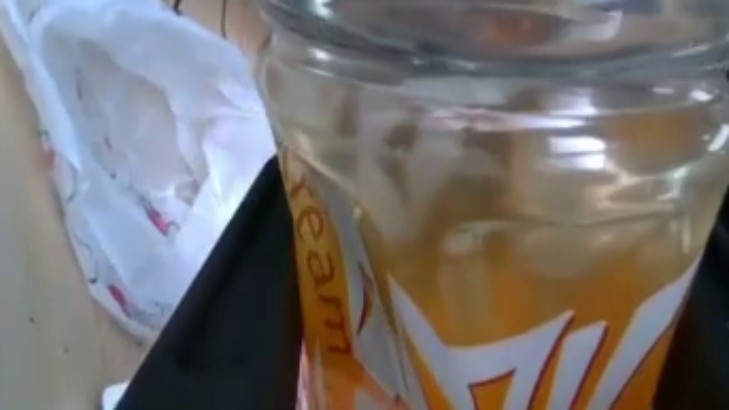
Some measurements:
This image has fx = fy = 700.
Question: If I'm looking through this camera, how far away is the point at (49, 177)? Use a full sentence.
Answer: The point at (49, 177) sits 17.3in from the camera.

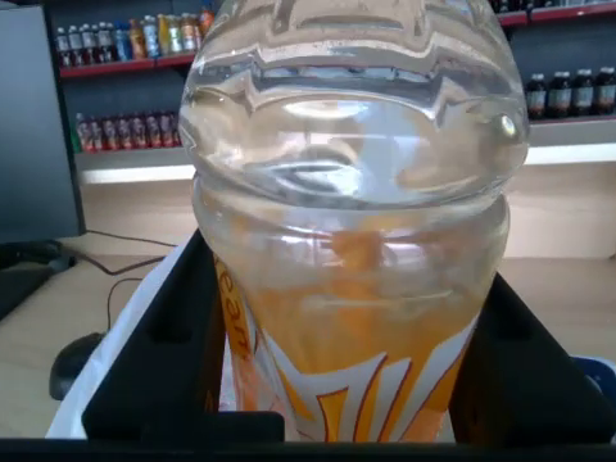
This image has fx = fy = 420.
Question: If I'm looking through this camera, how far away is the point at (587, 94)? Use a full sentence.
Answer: The point at (587, 94) sits 68.3in from the camera.

